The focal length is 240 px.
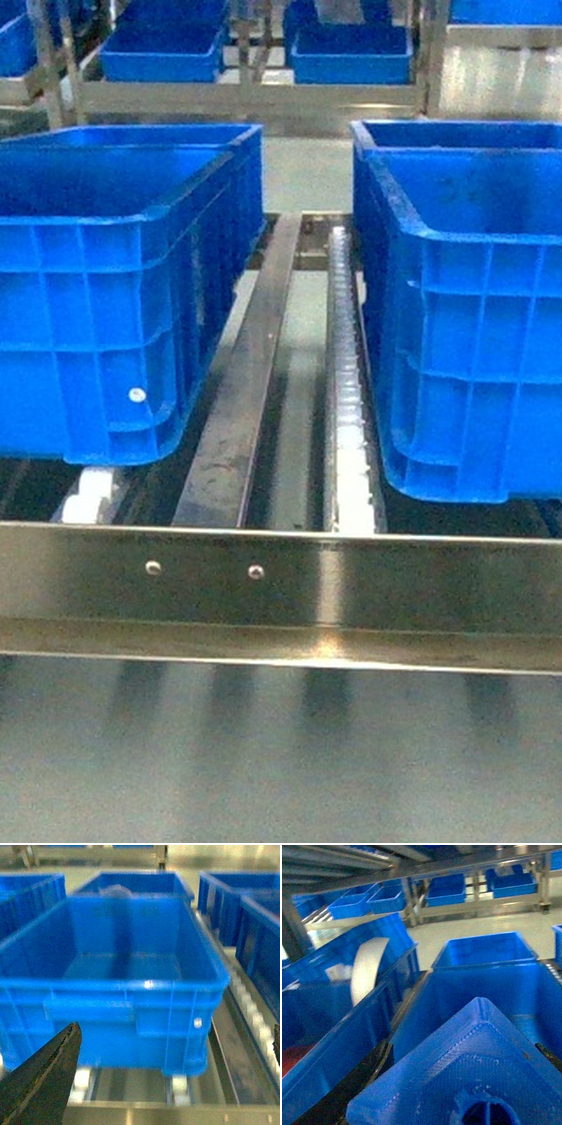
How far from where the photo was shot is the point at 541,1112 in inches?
2.19

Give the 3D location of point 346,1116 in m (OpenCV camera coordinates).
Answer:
(-0.019, 0.034, 0.061)

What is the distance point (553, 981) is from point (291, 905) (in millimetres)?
967

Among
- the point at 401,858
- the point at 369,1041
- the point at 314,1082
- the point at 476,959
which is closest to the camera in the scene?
the point at 314,1082

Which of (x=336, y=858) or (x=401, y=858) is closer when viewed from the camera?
(x=336, y=858)

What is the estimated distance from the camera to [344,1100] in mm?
66

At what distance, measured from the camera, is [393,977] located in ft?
2.65

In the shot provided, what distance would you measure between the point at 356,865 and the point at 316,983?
1.340ft

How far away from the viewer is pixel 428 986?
0.63 meters

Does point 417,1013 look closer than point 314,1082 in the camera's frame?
No

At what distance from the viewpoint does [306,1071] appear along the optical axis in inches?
14.93

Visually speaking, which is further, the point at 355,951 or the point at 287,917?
the point at 287,917

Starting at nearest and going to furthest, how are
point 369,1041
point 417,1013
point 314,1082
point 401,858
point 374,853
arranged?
1. point 314,1082
2. point 417,1013
3. point 369,1041
4. point 374,853
5. point 401,858

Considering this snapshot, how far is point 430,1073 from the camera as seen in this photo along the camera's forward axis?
0.204 ft

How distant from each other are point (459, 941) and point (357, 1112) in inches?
40.57

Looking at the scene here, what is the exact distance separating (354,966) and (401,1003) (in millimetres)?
238

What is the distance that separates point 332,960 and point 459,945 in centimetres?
53.5

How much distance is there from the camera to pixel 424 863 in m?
0.89

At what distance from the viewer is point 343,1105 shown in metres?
0.06

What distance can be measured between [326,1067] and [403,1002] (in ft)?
1.56

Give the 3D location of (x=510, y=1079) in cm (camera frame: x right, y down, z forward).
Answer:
(2.3, 2.5, 5.8)

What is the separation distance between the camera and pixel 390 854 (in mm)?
794

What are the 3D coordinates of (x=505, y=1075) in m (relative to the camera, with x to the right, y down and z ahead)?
(0.022, 0.024, 0.059)
